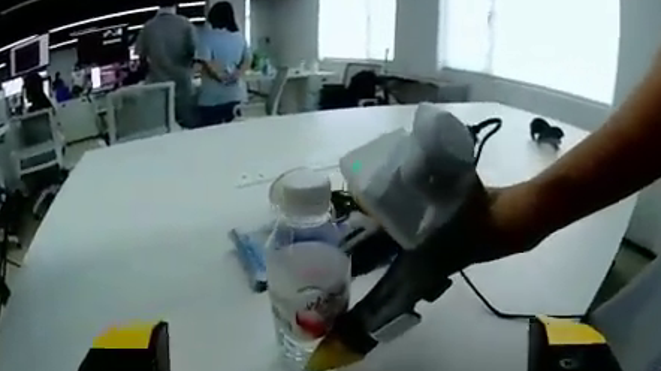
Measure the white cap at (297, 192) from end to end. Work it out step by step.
Real size ≈ 2.9 cm
Endpoints: (280, 192), (329, 192)
Apparent size = 329 − 280 = 49 px
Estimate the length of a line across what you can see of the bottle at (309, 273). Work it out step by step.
Real size ≈ 5.3 cm
Endpoints: (268, 273), (349, 273)
Apparent size = 349 − 268 = 81 px
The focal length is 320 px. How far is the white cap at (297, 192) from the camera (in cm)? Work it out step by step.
Depth = focal length × real size / apparent size = 320 × 2.9 / 49 = 18.9 cm
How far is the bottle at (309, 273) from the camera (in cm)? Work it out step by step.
Depth = focal length × real size / apparent size = 320 × 5.3 / 81 = 20.9 cm
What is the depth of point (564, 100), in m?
1.93
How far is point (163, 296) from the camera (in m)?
0.32
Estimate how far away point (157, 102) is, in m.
1.65
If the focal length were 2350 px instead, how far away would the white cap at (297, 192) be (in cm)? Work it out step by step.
Depth = focal length × real size / apparent size = 2350 × 2.9 / 49 = 139.1 cm
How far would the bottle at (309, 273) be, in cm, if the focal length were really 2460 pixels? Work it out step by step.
Depth = focal length × real size / apparent size = 2460 × 5.3 / 81 = 161.0 cm
